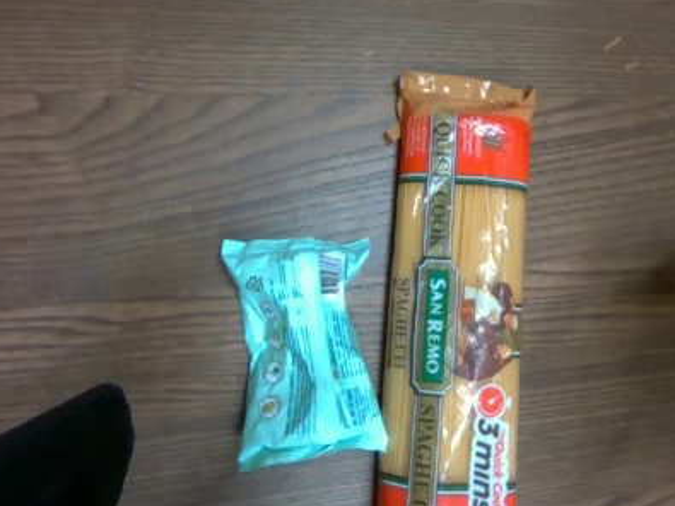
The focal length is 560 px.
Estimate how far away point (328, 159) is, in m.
0.359
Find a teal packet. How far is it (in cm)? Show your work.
Location: (313, 407)
Edge pixels: (296, 239), (314, 457)
Span in pixels = √((314 − 296)² + (457 − 239)²) = 219 px
Physical span ≈ 12.4 cm
Distance from the camera = focal length × physical span ÷ span in pixels = 560 × 12.4 ÷ 219 = 31.7 cm
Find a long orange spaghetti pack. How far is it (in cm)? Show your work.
Location: (465, 115)
Edge pixels: (389, 298), (519, 304)
Span in pixels = √((519 − 389)² + (304 − 298)²) = 130 px
Physical span ≈ 8.0 cm
Distance from the camera = focal length × physical span ÷ span in pixels = 560 × 8.0 ÷ 130 = 34.5 cm
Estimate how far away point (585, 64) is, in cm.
42.0
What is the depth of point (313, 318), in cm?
31.4
